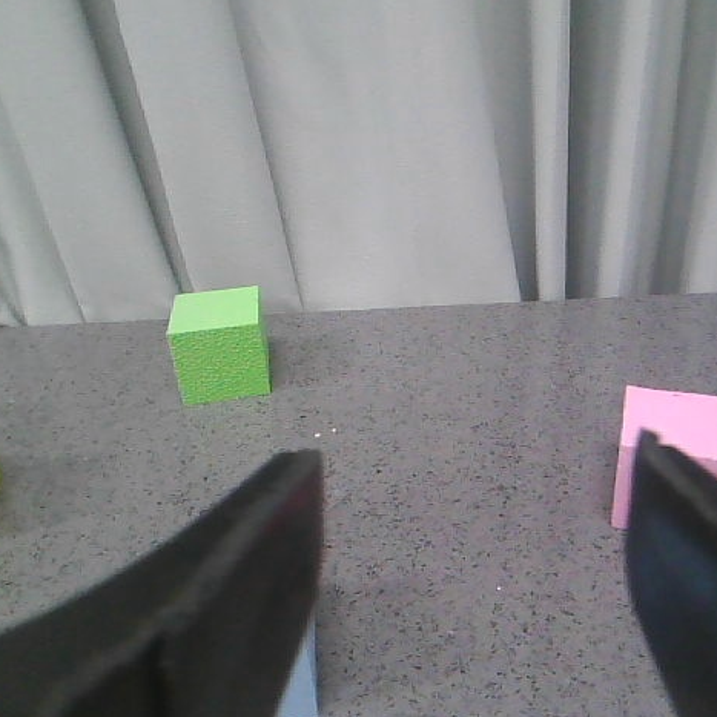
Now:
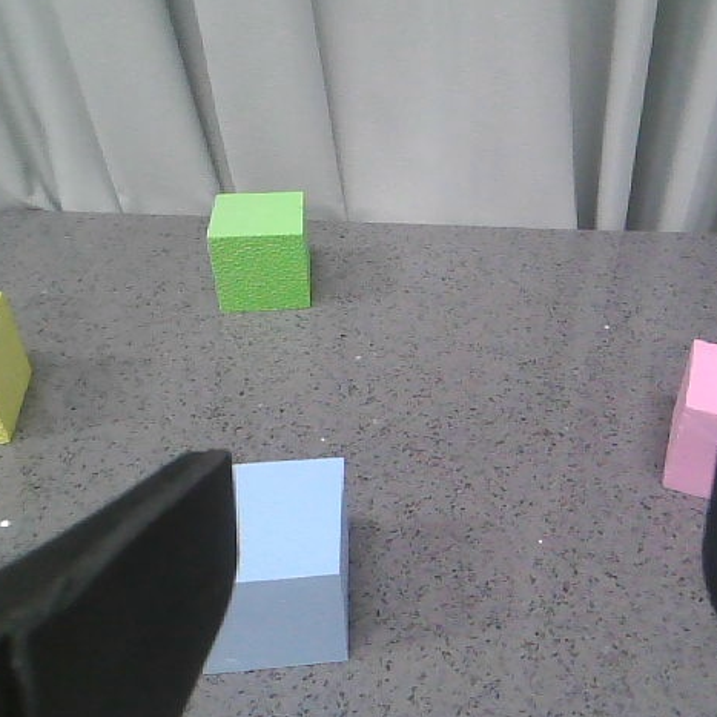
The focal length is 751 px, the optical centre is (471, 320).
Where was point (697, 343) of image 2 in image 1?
[629, 388]
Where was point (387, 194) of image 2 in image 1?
[340, 283]
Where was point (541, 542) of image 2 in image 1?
[499, 589]
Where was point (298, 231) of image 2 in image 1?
[254, 320]
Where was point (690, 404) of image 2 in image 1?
[625, 443]
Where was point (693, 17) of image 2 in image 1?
[602, 105]
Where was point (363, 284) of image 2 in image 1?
[320, 368]
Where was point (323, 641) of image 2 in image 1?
[291, 697]
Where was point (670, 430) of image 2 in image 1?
[615, 474]
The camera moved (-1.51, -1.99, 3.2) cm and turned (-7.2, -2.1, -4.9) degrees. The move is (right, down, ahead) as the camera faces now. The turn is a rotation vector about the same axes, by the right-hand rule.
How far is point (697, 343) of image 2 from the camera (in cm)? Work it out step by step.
In image 1: (629, 388)
Lens distortion: small
Corrected for the turn = (629, 388) rotated by (7.2, 2.1, 4.9) degrees = (655, 308)
Parallax in x = 655 − 697 = -42 px
Pixels from centre = 655 − 471 = 184 px
Depth = (focal length × move right − pixels from centre × move ahead) / parallax = (751 × (-1.51) − 184 × 3.2) / (-42) = (-1134.01 − 588.8) / (-42) = -1722.81 / (-42) = 41.0 cm
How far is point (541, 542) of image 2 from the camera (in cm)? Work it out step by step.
In image 1: (499, 589)
Lens distortion: small
Corrected for the turn = (499, 589) rotated by (7.2, 2.1, 4.9) degrees = (507, 489)
Parallax in y = 489 − 542 = -53 px
Pixels from centre = 489 − 320 = 169 px
Depth = (focal length × move down − pixels from centre × move ahead) / parallax = (751 × (-1.99) − 169 × 3.2) / (-53) = (-1494.49 − 540.8) / (-53) = -2035.29 / (-53) = 38.4 cm
